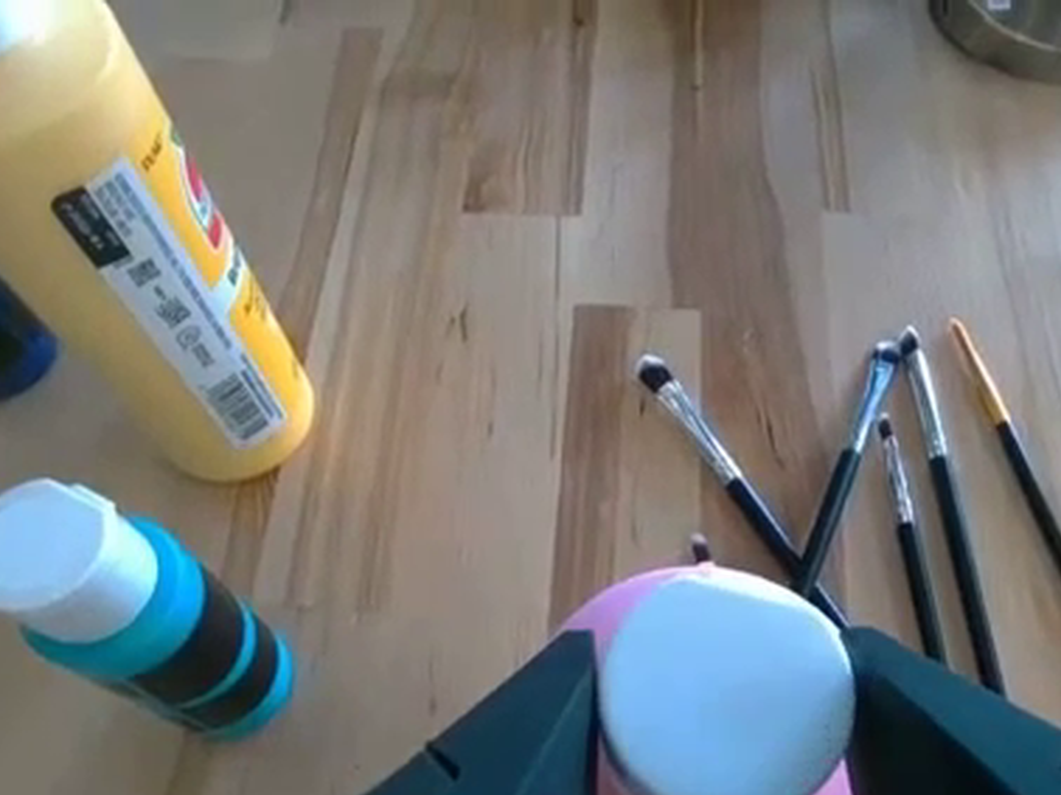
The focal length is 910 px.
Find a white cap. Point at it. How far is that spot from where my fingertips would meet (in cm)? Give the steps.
Where the fingertips would meet: at (735, 660), depth ≈ 10.9 cm
White cap: at (57, 560), depth ≈ 16.5 cm
Ahead = object depth - fingertip depth = 16.5 - 10.9 = 5.6 cm
Right of the fingertips ≈ -11.9 cm
Down from the fingertips ≈ -0.8 cm
Distance = √(ahead² + right² + down²) = √(5.6² + (-11.9)² + (-0.8)²) = 13.2 cm
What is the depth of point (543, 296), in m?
0.32
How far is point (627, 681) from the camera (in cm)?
9.5
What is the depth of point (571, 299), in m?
0.32
